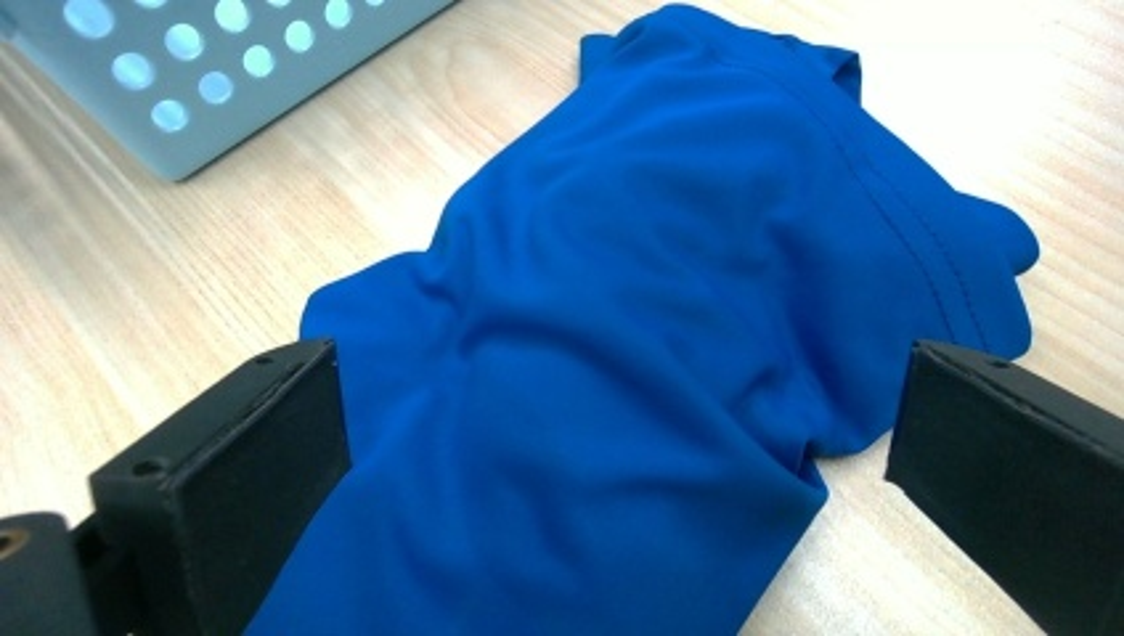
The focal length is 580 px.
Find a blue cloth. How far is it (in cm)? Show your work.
Pixel: (666, 300)
Endpoints: (440, 224), (776, 570)
Apparent span = √((776 − 440)² + (570 − 224)²) = 482 px
Real span ≈ 11.3 cm
Depth = focal length × real span / apparent span = 580 × 11.3 / 482 = 13.6 cm
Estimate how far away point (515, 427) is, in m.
0.119
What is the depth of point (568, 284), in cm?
12.4
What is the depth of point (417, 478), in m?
0.121
